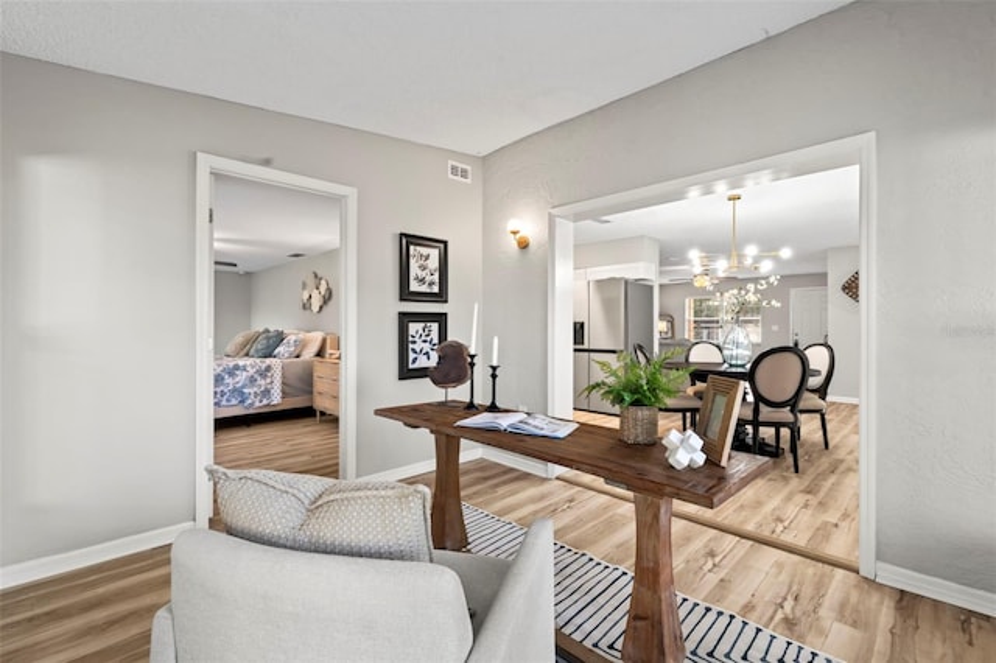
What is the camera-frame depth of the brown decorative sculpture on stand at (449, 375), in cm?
240.0
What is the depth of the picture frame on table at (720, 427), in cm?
151.9
